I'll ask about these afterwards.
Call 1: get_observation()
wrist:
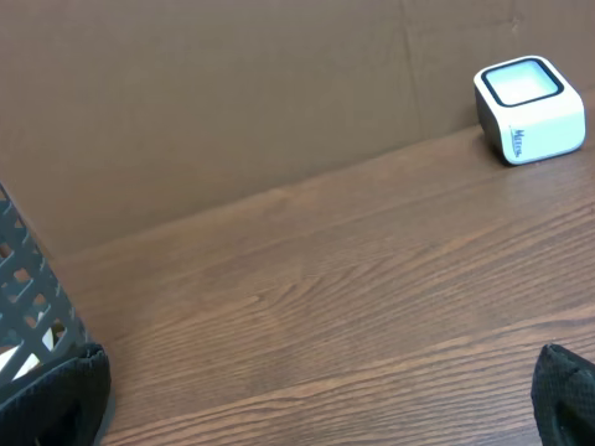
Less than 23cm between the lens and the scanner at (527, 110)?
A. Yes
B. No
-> B
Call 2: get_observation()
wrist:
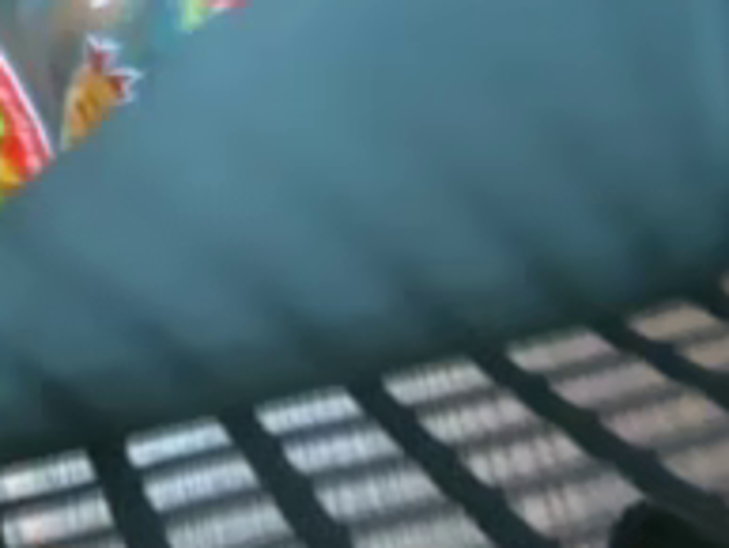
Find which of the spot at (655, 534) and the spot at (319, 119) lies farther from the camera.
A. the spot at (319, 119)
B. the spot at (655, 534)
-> A
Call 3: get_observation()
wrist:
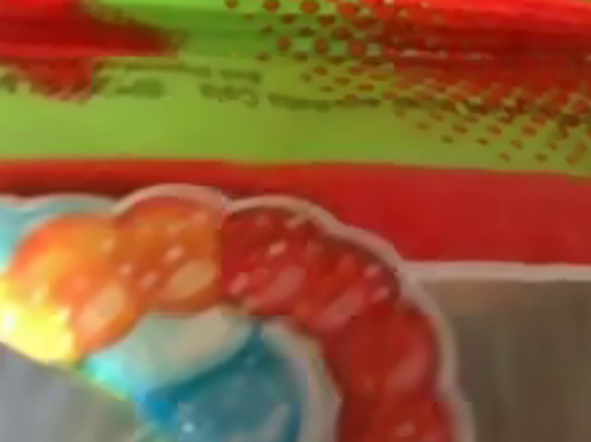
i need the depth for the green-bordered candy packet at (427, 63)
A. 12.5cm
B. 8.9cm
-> B
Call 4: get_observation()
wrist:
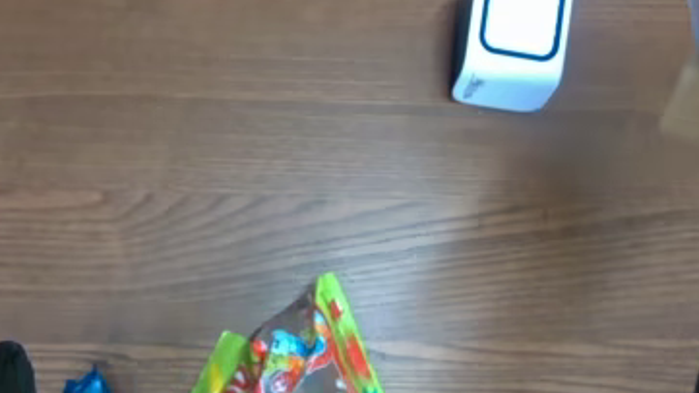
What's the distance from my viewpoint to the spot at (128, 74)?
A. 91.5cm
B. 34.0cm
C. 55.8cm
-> C
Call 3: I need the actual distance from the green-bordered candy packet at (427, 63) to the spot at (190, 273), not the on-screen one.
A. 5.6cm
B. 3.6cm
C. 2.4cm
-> B
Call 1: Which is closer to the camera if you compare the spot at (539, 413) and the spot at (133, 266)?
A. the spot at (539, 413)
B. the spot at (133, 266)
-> A
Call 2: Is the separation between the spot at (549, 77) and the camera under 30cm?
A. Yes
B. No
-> B
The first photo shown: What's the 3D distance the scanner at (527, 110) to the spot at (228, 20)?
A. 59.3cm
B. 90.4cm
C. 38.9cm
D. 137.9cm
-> C
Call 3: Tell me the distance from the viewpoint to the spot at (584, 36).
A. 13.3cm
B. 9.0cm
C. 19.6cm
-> B
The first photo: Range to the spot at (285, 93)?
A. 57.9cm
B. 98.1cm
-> A
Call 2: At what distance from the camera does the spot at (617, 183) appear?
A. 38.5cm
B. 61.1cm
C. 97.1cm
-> A
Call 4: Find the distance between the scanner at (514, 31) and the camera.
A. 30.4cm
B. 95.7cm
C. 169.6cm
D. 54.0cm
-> D
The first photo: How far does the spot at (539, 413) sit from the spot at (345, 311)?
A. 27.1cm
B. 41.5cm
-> A
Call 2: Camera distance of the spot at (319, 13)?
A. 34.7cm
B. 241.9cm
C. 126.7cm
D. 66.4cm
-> A
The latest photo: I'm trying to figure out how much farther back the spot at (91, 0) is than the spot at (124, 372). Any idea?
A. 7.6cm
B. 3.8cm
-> A
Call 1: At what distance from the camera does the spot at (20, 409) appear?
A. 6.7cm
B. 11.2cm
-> A
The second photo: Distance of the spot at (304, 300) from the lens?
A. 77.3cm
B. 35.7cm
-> B
